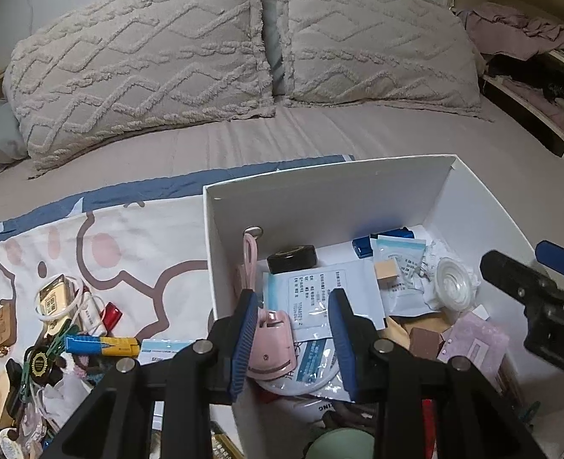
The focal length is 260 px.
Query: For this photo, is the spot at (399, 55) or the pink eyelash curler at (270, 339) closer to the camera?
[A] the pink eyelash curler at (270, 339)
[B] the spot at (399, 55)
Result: [A] the pink eyelash curler at (270, 339)
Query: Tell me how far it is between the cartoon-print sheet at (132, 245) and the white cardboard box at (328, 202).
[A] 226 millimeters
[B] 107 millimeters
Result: [A] 226 millimeters
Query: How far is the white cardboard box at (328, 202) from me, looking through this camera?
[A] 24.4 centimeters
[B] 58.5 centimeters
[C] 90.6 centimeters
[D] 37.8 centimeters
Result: [A] 24.4 centimeters
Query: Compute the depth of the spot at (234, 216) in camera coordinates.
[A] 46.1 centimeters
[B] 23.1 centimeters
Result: [B] 23.1 centimeters
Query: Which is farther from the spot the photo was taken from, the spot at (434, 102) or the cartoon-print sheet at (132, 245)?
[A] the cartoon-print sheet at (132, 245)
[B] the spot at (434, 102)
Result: [B] the spot at (434, 102)
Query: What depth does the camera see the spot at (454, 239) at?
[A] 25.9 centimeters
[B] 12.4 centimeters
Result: [A] 25.9 centimeters
